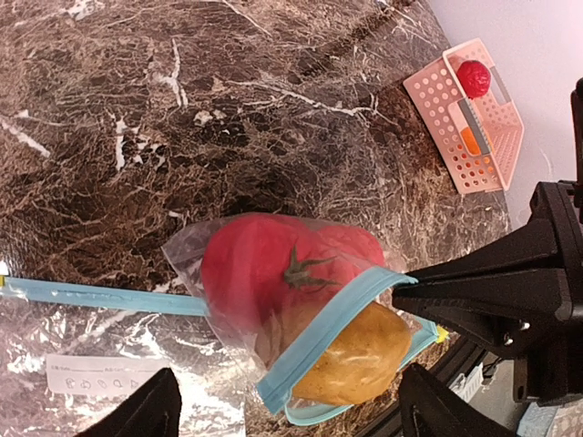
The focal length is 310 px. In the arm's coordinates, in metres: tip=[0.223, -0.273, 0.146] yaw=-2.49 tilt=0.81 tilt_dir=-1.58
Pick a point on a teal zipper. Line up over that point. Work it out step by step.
Teal zipper: at (294, 363)
Where the gripper would land: (186, 329)
Offset right in the picture ≈ 0.010 m
Offset up in the picture ≈ 0.002 m
Picture right, in the arm's axes = (cos(yaw), sin(yaw)) = (cos(-2.49), sin(-2.49)) = (-0.795, -0.606)
Picture up, in the arm's axes = (-sin(yaw), cos(yaw)) = (0.606, -0.795)
Move = offset right × picture right + offset up × picture up = 0.010 × (-0.795, -0.606) + 0.002 × (0.606, -0.795) = (-0.007, -0.008) m
Goal = tip + move = (0.223, -0.273) + (-0.007, -0.008) = (0.216, -0.281) m
Length of the move = √((-0.007)² + (-0.008)²) = 0.011 m
Lined up before the move (within 0.02 m)? 0.011 < 0.02, so yes
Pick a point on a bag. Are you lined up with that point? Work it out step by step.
Bag: at (321, 348)
Where the gripper would land: (186, 329)
Offset right in the picture ≈ 0.017 m
Offset up in the picture ≈ 0.009 m (measured in the arm's xy plane; from this camera angle, the point appears below the landing spot)
Picture right, in the arm's axes = (cos(yaw), sin(yaw)) = (cos(-2.49), sin(-2.49)) = (-0.795, -0.606)
Picture up, in the arm's axes = (-sin(yaw), cos(yaw)) = (0.606, -0.795)
Move = offset right × picture right + offset up × picture up = 0.017 × (-0.795, -0.606) + 0.009 × (0.606, -0.795) = (-0.008, -0.017) m
Goal = tip + move = (0.223, -0.273) + (-0.008, -0.017) = (0.215, -0.290) m
Length of the move = √((-0.008)² + (-0.017)²) = 0.019 m
Lined up (within 0.02 m)? 0.019 < 0.02, so yes
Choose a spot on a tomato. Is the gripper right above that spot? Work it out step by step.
Tomato: at (266, 264)
Where the gripper would land: (186, 329)
Offset right in the picture ≈ 0.023 m
Offset up in the picture ≈ 0.043 m
Picture right, in the arm's axes = (cos(yaw), sin(yaw)) = (cos(-2.49), sin(-2.49)) = (-0.795, -0.606)
Picture up, in the arm's axes = (-sin(yaw), cos(yaw)) = (0.606, -0.795)
Move = offset right × picture right + offset up × picture up = 0.023 × (-0.795, -0.606) + 0.043 × (0.606, -0.795) = (0.008, -0.048) m
Goal = tip + move = (0.223, -0.273) + (0.008, -0.048) = (0.231, -0.321) m
Length of the move = √(0.008² + (-0.048)²) = 0.049 m
Lined up (within 0.02 m)? 0.049 ≥ 0.02, so no
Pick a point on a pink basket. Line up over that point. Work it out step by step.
Pink basket: at (480, 166)
Where the gripper would land: (186, 329)
Offset right in the picture ≈ 0.363 m
Offset up in the picture ≈ 0.174 m
Picture right, in the arm's axes = (cos(yaw), sin(yaw)) = (cos(-2.49), sin(-2.49)) = (-0.795, -0.606)
Picture up, in the arm's axes = (-sin(yaw), cos(yaw)) = (0.606, -0.795)
Move = offset right × picture right + offset up × picture up = 0.363 × (-0.795, -0.606) + 0.174 × (0.606, -0.795) = (-0.183, -0.358) m
Goal = tip + move = (0.223, -0.273) + (-0.183, -0.358) = (0.040, -0.631) m
Length of the move = √((-0.183)² + (-0.358)²) = 0.402 m
Lined up before the move (within 0.02 m)? 0.402 ≥ 0.02, so no
